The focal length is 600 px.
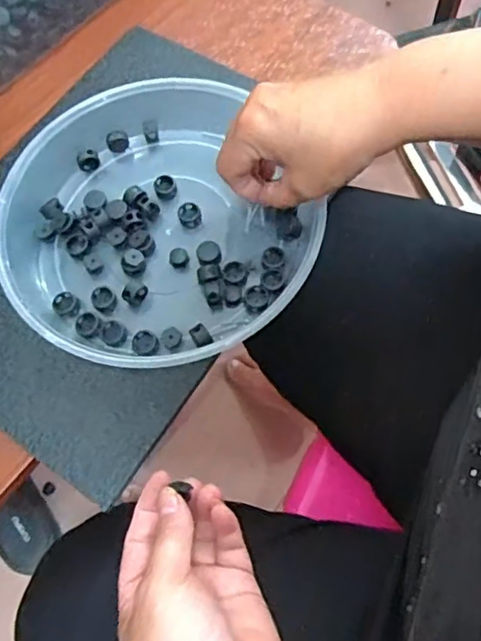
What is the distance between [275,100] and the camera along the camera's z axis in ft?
1.18

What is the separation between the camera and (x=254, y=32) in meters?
0.55

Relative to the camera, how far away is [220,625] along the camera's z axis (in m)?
0.30

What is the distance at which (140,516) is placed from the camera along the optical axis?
360 mm

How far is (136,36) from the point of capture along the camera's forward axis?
555mm

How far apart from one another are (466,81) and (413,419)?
221 millimetres

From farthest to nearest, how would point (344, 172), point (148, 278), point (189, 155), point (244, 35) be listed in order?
point (244, 35) → point (189, 155) → point (148, 278) → point (344, 172)

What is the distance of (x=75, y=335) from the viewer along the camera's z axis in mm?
429

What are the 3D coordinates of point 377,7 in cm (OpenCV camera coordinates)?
(32.1, -73.2, 135.3)

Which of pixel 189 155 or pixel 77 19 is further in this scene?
pixel 77 19

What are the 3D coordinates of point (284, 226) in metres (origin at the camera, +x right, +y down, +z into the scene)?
(0.033, -0.070, 0.444)

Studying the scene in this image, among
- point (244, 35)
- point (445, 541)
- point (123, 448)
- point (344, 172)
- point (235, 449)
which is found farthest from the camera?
point (235, 449)

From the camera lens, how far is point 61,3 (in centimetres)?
55.6

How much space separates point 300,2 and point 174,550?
0.49m

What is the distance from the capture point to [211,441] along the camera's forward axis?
0.85m

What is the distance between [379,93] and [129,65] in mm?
299

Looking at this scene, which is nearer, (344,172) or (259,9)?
(344,172)

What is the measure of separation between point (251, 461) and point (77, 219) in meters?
0.50

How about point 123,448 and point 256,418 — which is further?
point 256,418

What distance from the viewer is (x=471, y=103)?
1.061 ft

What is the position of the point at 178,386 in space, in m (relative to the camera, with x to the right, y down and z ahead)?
(-0.042, 0.045, 0.415)

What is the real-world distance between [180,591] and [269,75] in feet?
1.33

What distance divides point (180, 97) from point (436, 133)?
223mm
